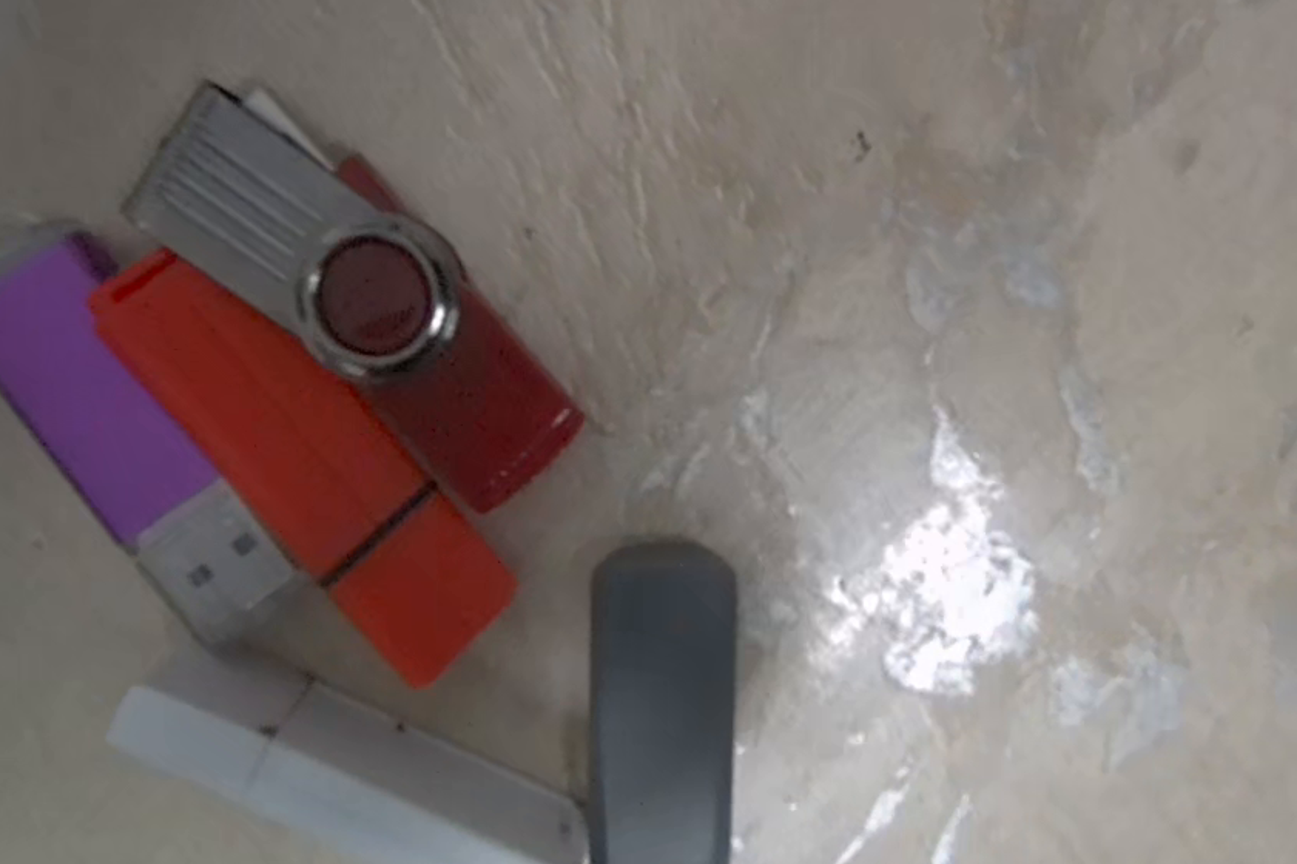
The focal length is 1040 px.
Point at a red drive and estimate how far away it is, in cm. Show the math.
Location: (292, 224)
Endpoints: (308, 353), (421, 222)
Size in pixels = sqrt((421 - 308)^2 + (353 - 222)^2) = 173 px
Actual size ≈ 1.8 cm
Depth = focal length * actual size / size in pixels = 1040 * 1.8 / 173 = 10.8 cm
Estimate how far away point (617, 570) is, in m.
0.13
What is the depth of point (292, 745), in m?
0.12
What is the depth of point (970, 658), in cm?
14.2
